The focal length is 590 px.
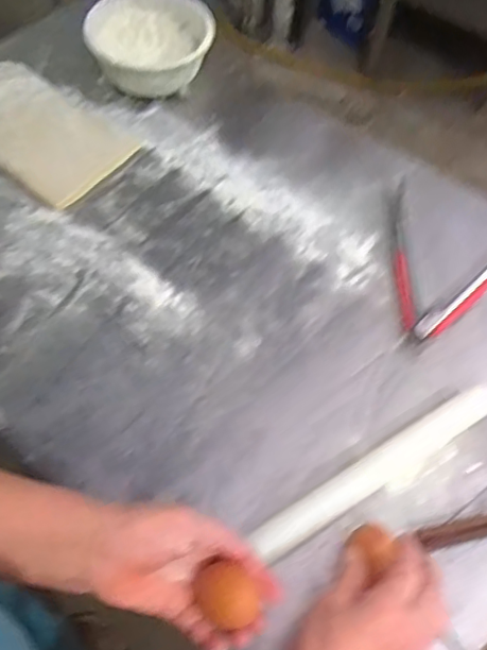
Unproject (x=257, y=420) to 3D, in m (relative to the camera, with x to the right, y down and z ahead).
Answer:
(0.013, 0.095, 0.585)

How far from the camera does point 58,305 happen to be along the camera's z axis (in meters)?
0.64

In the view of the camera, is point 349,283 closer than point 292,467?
No

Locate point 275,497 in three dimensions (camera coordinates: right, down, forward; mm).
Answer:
(29, 160, 539)

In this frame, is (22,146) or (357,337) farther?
(22,146)

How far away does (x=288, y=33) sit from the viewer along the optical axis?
6.678 ft

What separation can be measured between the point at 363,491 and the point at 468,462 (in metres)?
0.11

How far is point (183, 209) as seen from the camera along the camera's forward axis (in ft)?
2.38

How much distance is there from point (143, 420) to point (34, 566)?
0.22 metres

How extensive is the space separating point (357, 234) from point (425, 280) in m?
0.10

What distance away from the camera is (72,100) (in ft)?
2.60

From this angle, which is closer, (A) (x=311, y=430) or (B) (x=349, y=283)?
(A) (x=311, y=430)

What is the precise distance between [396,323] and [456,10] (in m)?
1.57

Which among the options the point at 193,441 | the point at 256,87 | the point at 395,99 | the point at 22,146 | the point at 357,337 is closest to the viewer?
the point at 193,441

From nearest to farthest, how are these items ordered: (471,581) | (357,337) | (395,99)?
(471,581) → (357,337) → (395,99)

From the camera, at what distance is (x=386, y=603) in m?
0.39

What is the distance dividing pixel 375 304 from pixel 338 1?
1.69 metres

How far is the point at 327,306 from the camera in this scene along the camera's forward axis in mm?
663

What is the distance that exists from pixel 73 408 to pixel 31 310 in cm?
13.0

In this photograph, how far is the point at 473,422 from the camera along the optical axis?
0.58 metres

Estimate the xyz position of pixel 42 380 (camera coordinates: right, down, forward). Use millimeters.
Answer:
(-201, 56, 582)

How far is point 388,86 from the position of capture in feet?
6.41

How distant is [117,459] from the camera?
0.55m
